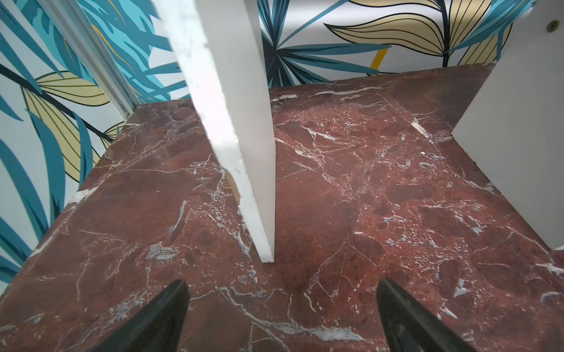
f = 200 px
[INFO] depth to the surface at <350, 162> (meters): 0.25
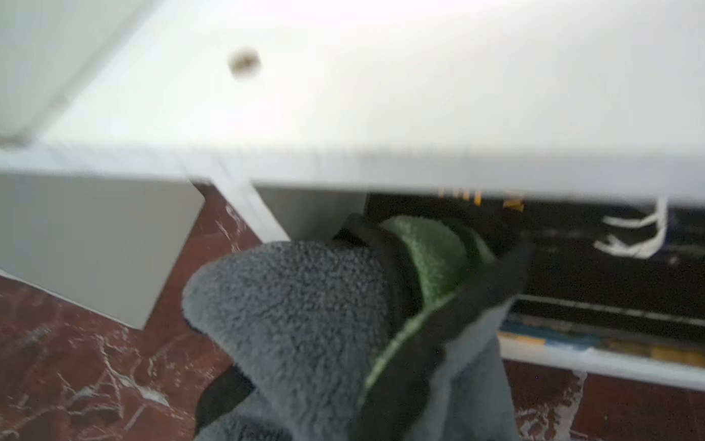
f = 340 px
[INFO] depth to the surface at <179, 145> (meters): 0.07
